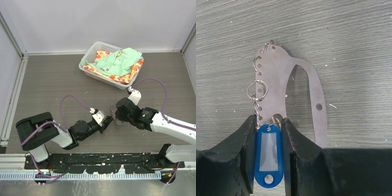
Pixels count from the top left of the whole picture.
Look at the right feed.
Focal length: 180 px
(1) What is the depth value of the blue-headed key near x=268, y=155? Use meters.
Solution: Approx. 0.125 meters
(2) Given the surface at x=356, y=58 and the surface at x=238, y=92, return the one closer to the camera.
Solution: The surface at x=356, y=58
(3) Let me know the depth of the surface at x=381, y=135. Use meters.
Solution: Approx. 0.217 meters
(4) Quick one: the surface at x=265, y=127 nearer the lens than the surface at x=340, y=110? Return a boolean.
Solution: True
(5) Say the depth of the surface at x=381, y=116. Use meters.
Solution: Approx. 0.214 meters
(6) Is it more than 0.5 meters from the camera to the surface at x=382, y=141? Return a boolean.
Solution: False
